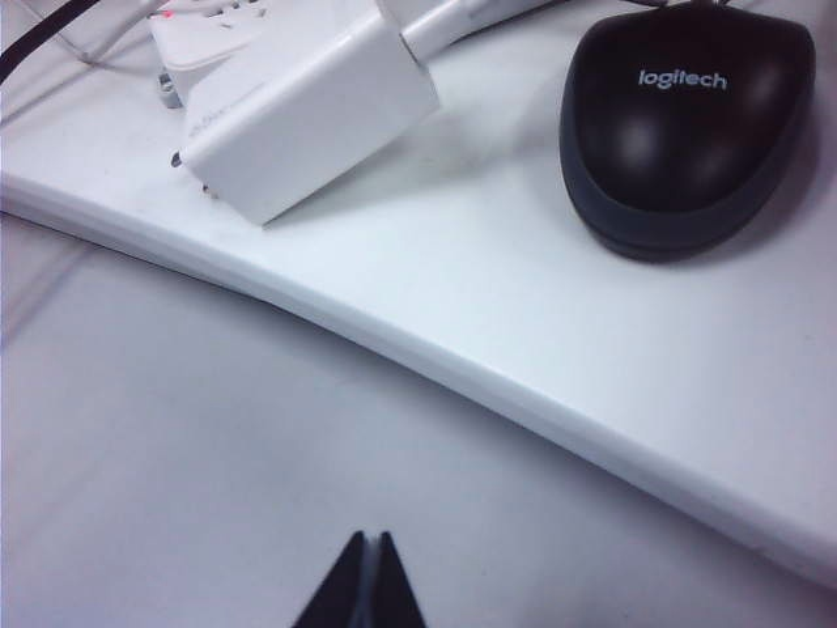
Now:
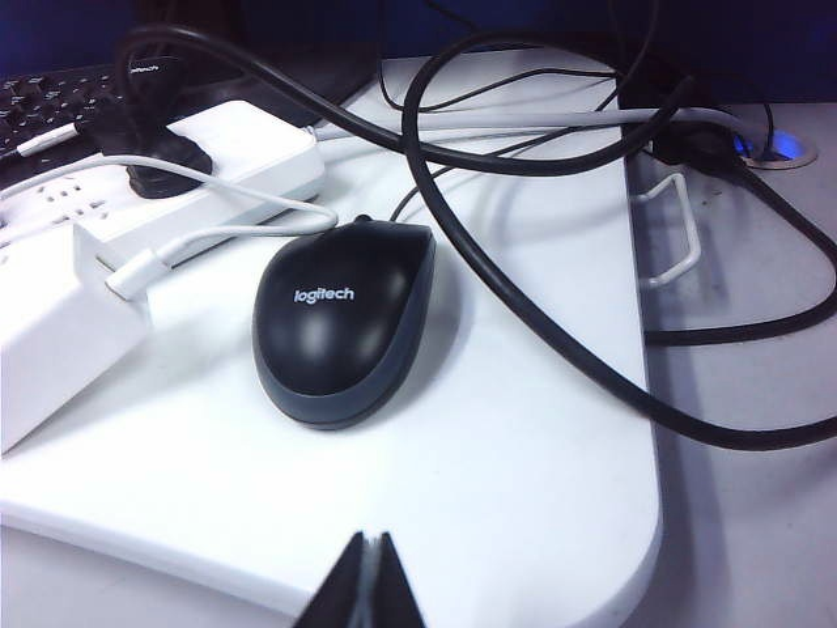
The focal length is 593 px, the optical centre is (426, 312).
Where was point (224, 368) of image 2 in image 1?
[501, 171]
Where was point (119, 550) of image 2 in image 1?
[391, 347]
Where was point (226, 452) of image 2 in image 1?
[512, 264]
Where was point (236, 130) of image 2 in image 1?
out of view
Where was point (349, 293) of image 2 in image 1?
[721, 81]
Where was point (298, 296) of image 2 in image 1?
[645, 77]
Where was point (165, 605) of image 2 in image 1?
[402, 415]
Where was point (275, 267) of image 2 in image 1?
[594, 43]
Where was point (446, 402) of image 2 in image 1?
[810, 255]
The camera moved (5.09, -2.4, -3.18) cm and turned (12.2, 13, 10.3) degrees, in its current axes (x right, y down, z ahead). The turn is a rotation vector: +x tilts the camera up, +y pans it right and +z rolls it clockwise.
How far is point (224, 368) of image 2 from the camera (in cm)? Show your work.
Match in image 1: (501, 171)
Lens distortion: small
Without the rotation = (501, 171) rotated by (-12.2, -13, -10.3) degrees = (351, 301)
Parallax in x = 351 − 224 = 127 px
Pixels from centre = 351 − 426 = -75 px
Depth = (focal length × move right − pixels from centre × move ahead) ÷ parallax = (593 × 5.09 − (-75) × (-3.18)) ÷ 127 = (3018.37 − 238.5) ÷ 127 = 2779.87 ÷ 127 = 21.9 cm
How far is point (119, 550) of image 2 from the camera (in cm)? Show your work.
Match in image 1: (391, 347)
Lens distortion: small
Without the rotation = (391, 347) rotated by (-12.2, -13, -10.3) degrees = (267, 500)
Parallax in x = 267 − 119 = 148 px
Pixels from centre = 267 − 426 = -159 px
Depth = (focal length × move right − pixels from centre × move ahead) ÷ parallax = (593 × 5.09 − (-159) × (-3.18)) ÷ 148 = (3018.37 − 505.62) ÷ 148 = 2512.75 ÷ 148 = 17.0 cm
